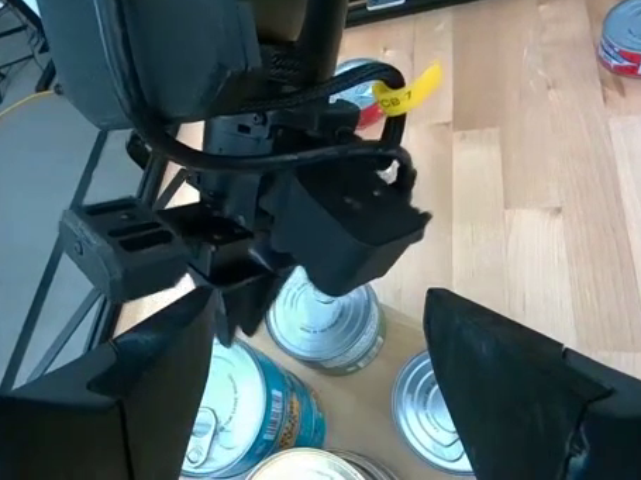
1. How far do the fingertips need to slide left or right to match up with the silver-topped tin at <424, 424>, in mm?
87mm to the right
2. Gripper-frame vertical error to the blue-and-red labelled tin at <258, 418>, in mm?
135mm down
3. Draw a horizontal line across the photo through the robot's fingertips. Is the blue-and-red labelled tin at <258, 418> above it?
no
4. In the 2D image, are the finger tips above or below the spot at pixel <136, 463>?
above
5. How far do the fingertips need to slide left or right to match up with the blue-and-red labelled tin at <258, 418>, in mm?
23mm to the left
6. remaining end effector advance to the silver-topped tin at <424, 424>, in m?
0.149m
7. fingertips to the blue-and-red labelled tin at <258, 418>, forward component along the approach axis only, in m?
0.113m
